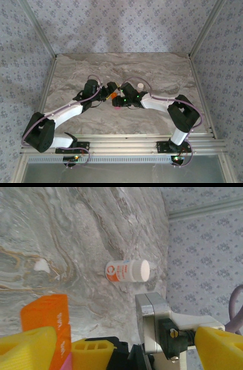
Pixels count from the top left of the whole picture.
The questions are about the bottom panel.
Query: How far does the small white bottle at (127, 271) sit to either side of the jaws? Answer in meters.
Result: 0.004 to the right
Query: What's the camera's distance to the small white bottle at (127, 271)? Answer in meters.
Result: 0.277
